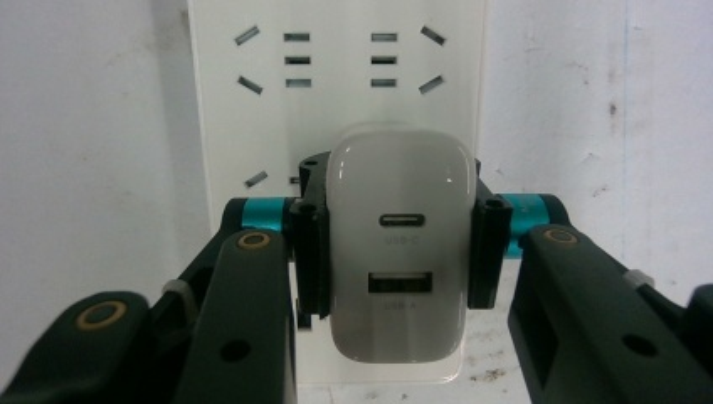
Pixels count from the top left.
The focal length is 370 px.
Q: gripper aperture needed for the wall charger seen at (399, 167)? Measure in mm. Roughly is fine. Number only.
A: 30
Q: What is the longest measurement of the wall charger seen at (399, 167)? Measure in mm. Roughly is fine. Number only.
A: 53
